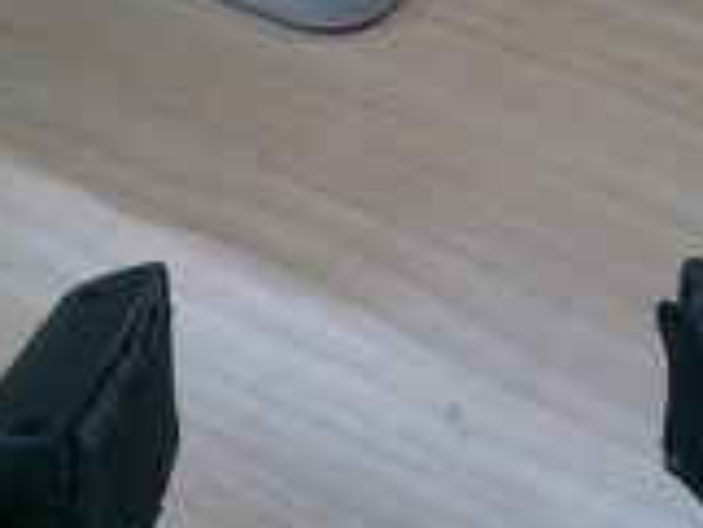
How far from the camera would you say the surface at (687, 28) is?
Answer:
11.2 inches.
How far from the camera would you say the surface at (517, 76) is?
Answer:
10.7 inches.
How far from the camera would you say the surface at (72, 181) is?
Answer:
9.8 inches.
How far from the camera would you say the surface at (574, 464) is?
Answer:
7.8 inches.
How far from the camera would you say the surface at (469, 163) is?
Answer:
9.9 inches.
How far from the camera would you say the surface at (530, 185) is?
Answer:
9.7 inches.
